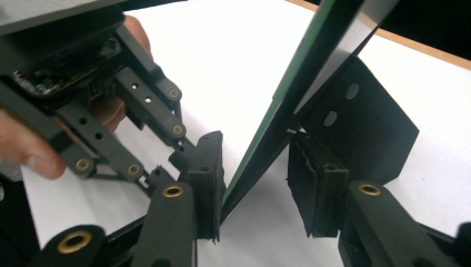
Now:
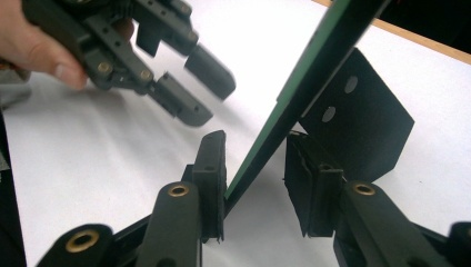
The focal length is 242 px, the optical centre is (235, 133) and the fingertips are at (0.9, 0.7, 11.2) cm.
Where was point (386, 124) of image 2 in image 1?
[389, 130]
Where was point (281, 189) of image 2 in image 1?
[284, 192]
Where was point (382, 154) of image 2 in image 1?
[386, 160]
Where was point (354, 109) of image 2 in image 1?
[356, 115]
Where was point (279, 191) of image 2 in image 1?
[281, 194]
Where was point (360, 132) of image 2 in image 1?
[362, 136]
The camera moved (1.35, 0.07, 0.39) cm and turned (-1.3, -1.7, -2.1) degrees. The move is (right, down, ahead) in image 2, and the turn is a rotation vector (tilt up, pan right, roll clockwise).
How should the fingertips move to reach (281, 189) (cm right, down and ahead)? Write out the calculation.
Match in image 1: (284, 192)
Lens distortion: small
Without the rotation = (284, 192) rotated by (1.3, 1.7, 2.1) degrees = (289, 188)
Parallax in x = 289 - 281 = 8 px, too small to triangulate
Depth: about 18.3 cm
Right of the camera = (x - centre x) * depth / focal length = (281 - 235) * 18.3 / 242 = 3.5 cm
Down from the camera = (y - centre y) * depth / focal length = (189 - 133) * 18.3 / 242 = 4.2 cm
From the fingertips = (right, down, depth) - fingertips = (3.5, 4.2, 18.3) - (0.9, 0.7, 11.2) = (2.6, 3.5, 7.1) cm
Would the fingertips close on that exact spot? no
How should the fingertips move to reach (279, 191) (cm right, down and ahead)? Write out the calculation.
Match in image 1: (281, 194)
Lens distortion: small
Without the rotation = (281, 194) rotated by (1.3, 1.7, 2.1) degrees = (286, 190)
Parallax in x = 286 - 279 = 7 px, too small to triangulate
Depth: about 18.1 cm
Right of the camera = (x - centre x) * depth / focal length = (279 - 235) * 18.1 / 242 = 3.3 cm
Down from the camera = (y - centre y) * depth / focal length = (191 - 133) * 18.1 / 242 = 4.3 cm
From the fingertips = (right, down, depth) - fingertips = (3.3, 4.3, 18.1) - (0.9, 0.7, 11.2) = (2.4, 3.6, 6.9) cm
Would the fingertips close on that exact spot? no
